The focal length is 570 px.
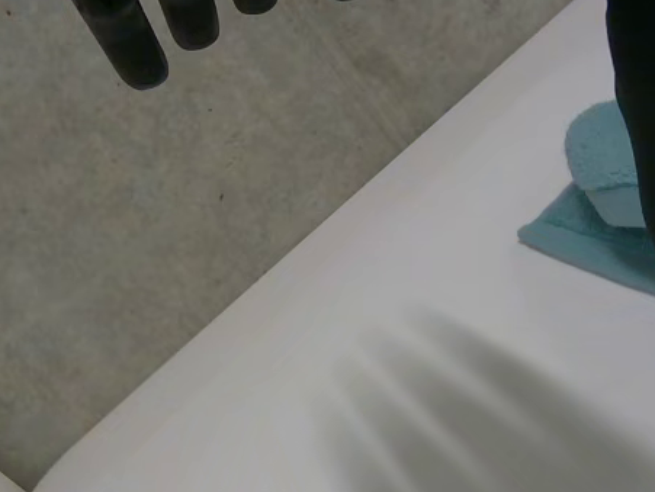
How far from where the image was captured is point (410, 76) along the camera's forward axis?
0.69 metres

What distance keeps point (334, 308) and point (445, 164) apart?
0.630 feet

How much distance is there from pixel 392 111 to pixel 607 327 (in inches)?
18.53

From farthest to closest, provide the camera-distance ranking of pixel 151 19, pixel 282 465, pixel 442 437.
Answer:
pixel 151 19 > pixel 282 465 > pixel 442 437

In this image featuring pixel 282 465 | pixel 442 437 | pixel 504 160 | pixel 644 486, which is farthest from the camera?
pixel 504 160

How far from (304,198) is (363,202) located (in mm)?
79

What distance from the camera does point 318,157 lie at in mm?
669

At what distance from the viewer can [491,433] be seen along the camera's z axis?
0.26 m

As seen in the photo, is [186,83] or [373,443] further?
[186,83]

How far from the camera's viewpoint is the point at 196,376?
559mm

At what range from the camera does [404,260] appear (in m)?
0.46

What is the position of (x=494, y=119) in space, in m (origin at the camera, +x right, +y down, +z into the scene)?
(0.169, -0.128, 0.560)

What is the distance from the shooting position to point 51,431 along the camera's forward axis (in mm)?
635

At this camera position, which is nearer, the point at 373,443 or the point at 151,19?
the point at 373,443

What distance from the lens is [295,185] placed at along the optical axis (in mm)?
667

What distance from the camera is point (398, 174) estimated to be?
0.63 metres

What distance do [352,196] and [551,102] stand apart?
26.3 cm

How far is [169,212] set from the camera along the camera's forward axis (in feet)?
2.08

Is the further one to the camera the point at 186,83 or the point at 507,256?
the point at 186,83

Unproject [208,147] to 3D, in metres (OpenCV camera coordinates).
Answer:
(-0.131, -0.110, 0.636)

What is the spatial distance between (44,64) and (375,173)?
37.2 centimetres

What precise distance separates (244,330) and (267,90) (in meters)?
0.27

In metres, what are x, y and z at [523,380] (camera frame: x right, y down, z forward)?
(0.095, 0.066, 0.275)
